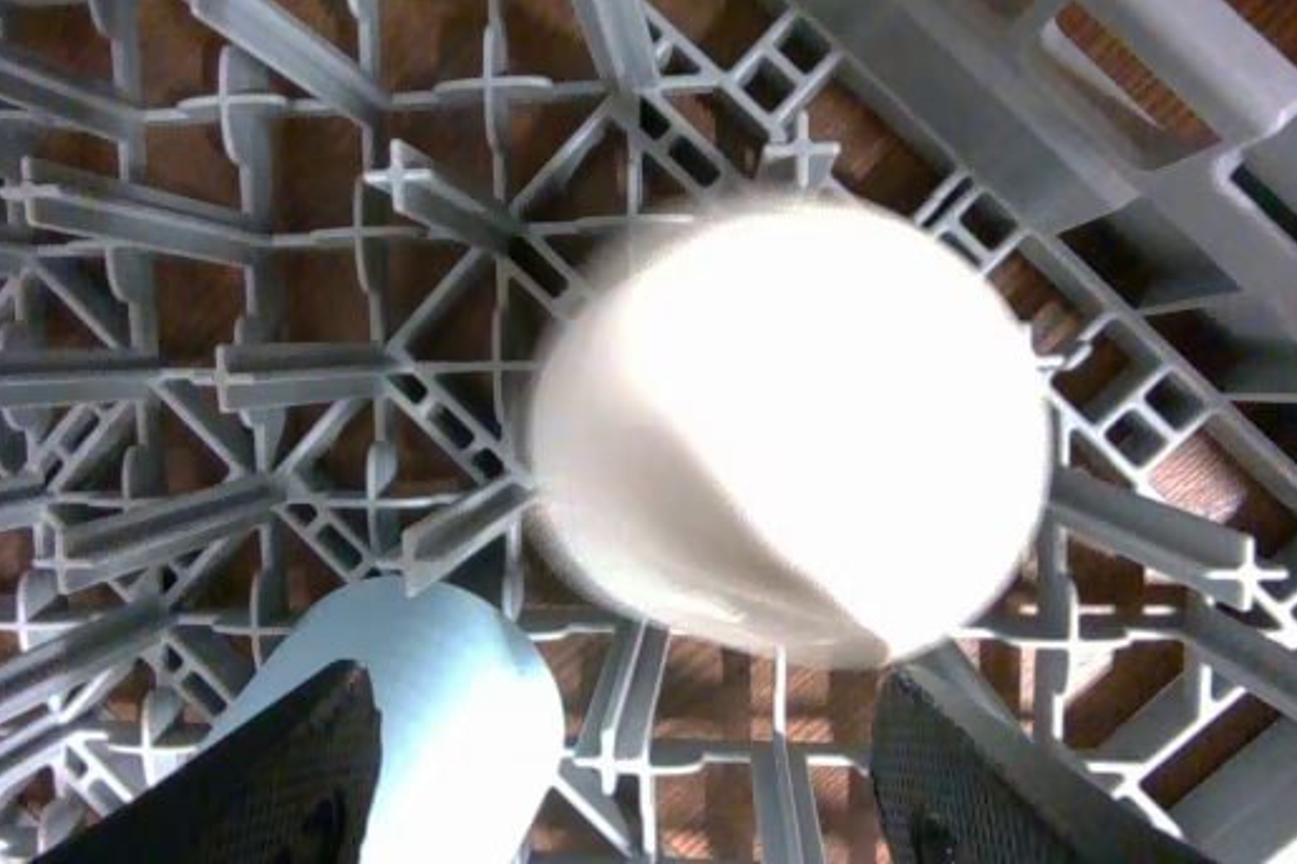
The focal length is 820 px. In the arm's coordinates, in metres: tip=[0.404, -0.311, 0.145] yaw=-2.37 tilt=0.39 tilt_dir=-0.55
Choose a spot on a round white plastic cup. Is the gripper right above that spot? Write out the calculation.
Round white plastic cup: at (467, 691)
Where the gripper would land: (677, 506)
Gap right in the picture ≈ -0.043 m
Gap up in the picture ≈ -0.031 m
Picture right, in the arm's axes = (cos(yaw), sin(yaw)) = (cos(-2.37), sin(-2.37)) = (-0.717, -0.697)
Picture up, in the arm's axes = (-sin(yaw), cos(yaw)) = (0.697, -0.717)
Move = gap right · picture right + gap up · picture up = -0.043 · (-0.717, -0.697) + (-0.031) · (0.697, -0.717) = (0.009, 0.052) m
Target = tip + move = (0.404, -0.311) + (0.009, 0.052) = (0.413, -0.259) m
Length of the move = √(0.009² + 0.052²) = 0.053 m
Lined up (within 0.02 m)? 0.053 ≥ 0.02, so no
